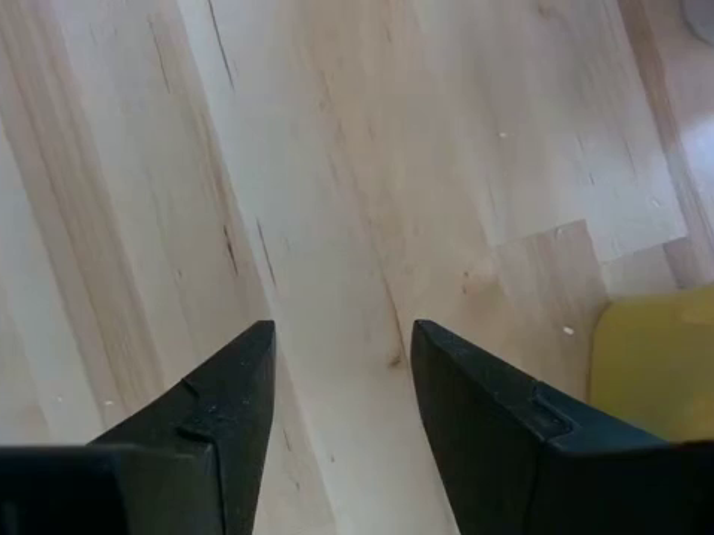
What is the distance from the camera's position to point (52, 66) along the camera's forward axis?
16.4cm

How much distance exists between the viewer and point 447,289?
0.633ft

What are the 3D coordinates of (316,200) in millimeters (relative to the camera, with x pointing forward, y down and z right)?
(183, -25, -16)

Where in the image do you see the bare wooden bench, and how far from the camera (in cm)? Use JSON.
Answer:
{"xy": [58, 176], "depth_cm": 16.4}

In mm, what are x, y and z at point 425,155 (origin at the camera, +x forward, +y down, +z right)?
(193, -44, 26)

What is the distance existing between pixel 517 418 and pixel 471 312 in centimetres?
12.9

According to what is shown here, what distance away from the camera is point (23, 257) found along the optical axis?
0.161 meters

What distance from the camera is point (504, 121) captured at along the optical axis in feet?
0.657

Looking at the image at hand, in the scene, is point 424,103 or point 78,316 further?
point 424,103

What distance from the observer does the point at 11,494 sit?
0.101ft

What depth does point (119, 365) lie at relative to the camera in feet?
0.547

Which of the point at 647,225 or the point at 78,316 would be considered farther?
the point at 647,225

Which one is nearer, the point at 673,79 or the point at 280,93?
the point at 280,93

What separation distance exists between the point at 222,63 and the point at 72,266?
0.305 ft

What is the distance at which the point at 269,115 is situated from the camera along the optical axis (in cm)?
18.0

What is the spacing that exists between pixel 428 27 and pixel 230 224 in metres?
0.111

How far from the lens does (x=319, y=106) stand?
0.185 meters

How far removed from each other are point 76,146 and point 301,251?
9.0 centimetres
